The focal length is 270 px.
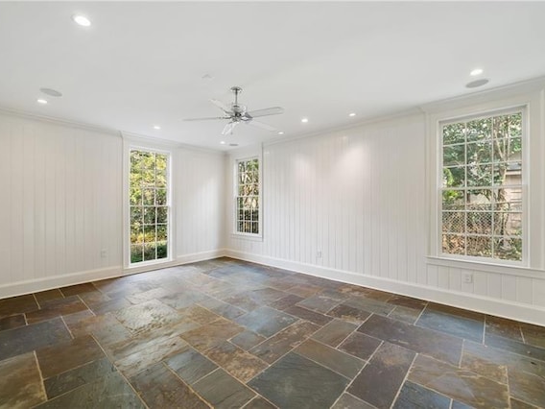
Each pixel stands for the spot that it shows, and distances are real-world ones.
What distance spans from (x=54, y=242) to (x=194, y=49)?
3.81 meters

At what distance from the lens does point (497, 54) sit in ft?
7.87

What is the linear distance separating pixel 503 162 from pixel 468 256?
4.02ft

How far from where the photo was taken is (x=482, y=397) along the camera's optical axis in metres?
1.84

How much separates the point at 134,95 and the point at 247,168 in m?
3.31

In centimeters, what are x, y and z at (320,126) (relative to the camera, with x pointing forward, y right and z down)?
(456, 83, -134)

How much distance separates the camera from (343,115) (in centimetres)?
403

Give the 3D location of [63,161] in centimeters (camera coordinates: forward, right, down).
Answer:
(421, -334, -68)

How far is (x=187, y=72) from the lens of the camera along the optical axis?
2668mm

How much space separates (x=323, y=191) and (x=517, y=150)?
2.59m

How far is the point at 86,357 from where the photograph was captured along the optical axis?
228cm

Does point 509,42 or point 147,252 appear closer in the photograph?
point 509,42

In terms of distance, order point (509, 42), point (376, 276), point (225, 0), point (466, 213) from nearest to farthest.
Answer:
point (225, 0)
point (509, 42)
point (466, 213)
point (376, 276)

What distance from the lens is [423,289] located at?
3684 millimetres

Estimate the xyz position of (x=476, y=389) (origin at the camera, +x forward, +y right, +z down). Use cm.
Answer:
(193, 147, 133)

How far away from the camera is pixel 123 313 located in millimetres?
3203

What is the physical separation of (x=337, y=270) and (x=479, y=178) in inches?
95.4

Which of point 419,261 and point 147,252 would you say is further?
point 147,252

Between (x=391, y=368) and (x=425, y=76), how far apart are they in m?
2.83

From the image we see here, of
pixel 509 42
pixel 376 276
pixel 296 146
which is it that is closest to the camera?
pixel 509 42

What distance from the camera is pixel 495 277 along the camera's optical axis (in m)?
3.19

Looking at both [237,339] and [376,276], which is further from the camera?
[376,276]

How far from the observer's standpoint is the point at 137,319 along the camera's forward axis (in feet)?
9.99
